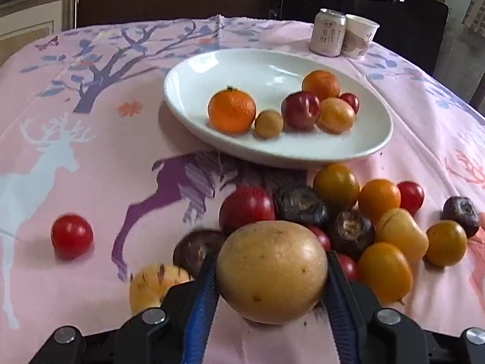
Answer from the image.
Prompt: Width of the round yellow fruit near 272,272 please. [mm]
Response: ~39 mm

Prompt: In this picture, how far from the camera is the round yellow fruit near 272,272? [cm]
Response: ~9.4 cm

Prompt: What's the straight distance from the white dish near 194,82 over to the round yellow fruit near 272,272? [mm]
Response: ~300 mm

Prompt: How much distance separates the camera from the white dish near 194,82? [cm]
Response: ~33.8 cm

